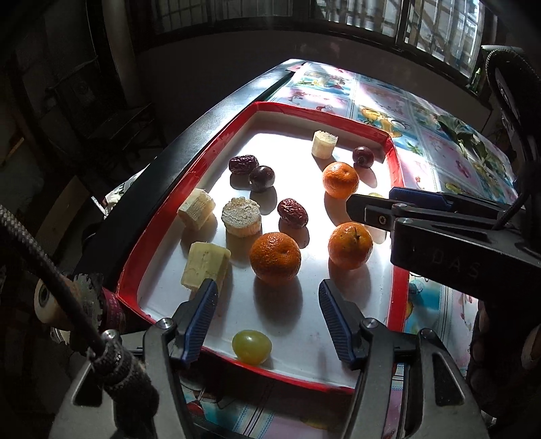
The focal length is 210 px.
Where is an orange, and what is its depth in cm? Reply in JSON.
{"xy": [275, 256], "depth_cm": 13.5}
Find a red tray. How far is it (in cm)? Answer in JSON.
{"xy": [394, 176], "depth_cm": 20.0}
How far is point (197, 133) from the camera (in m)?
0.267
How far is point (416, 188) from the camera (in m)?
0.221
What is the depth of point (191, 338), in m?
0.071
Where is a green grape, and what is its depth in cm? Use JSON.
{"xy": [252, 346], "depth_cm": 11.7}
